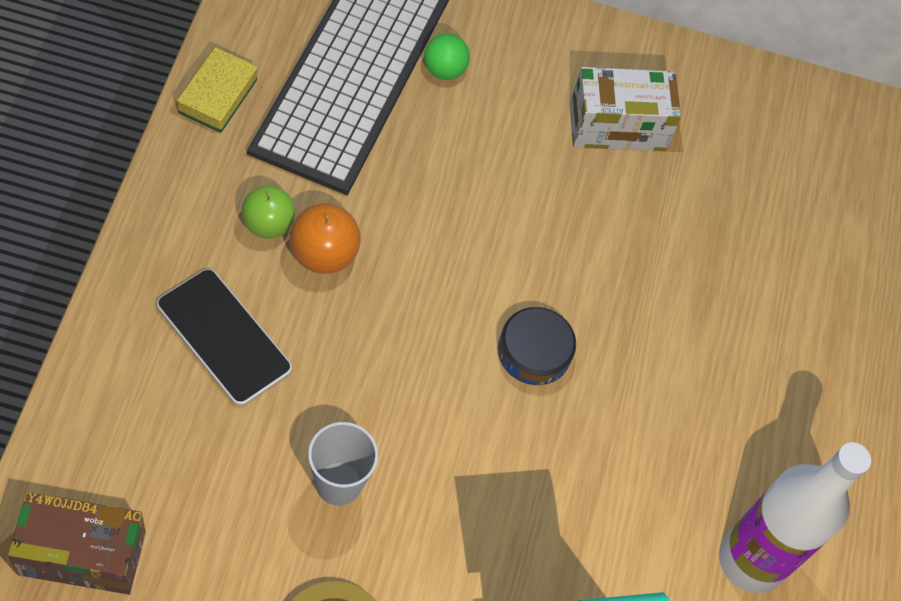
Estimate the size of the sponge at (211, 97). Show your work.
Real span ≈ 9.5 cm
Endpoints: (195, 121), (238, 58)
Apparent span = √((238 - 195)² + (121 - 58)²) = 76 px
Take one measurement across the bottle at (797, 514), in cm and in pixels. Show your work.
Real span ≈ 7.4 cm
Endpoints: (770, 487), (825, 542)
Apparent span = √((825 - 770)² + (542 - 487)²) = 78 px
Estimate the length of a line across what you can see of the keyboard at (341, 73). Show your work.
Real span ≈ 13.2 cm
Endpoints: (302, 53), (395, 102)
Apparent span = √((395 - 302)² + (102 - 53)²) = 105 px
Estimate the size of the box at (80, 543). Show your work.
Real span ≈ 12.2 cm
Endpoints: (14, 532), (139, 554)
Apparent span = √((139 - 14)² + (554 - 532)²) = 127 px
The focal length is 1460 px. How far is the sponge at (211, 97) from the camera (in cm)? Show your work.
Depth = focal length × real span / apparent span = 1460 × 9.5 / 76 = 182.5 cm
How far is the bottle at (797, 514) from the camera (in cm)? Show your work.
Depth = focal length × real span / apparent span = 1460 × 7.4 / 78 = 138.5 cm
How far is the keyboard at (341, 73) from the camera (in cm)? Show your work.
Depth = focal length × real span / apparent span = 1460 × 13.2 / 105 = 183.5 cm
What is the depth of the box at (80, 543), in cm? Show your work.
Depth = focal length × real span / apparent span = 1460 × 12.2 / 127 = 140.3 cm
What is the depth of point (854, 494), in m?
1.63
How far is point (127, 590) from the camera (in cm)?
146.8
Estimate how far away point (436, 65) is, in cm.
178.3
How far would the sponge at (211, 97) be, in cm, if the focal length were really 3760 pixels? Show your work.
Depth = focal length × real span / apparent span = 3760 × 9.5 / 76 = 470.0 cm
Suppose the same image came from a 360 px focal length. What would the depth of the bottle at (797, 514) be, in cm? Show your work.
Depth = focal length × real span / apparent span = 360 × 7.4 / 78 = 34.2 cm
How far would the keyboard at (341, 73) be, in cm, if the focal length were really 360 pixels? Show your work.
Depth = focal length × real span / apparent span = 360 × 13.2 / 105 = 45.3 cm
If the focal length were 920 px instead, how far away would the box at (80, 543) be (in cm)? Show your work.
Depth = focal length × real span / apparent span = 920 × 12.2 / 127 = 88.4 cm
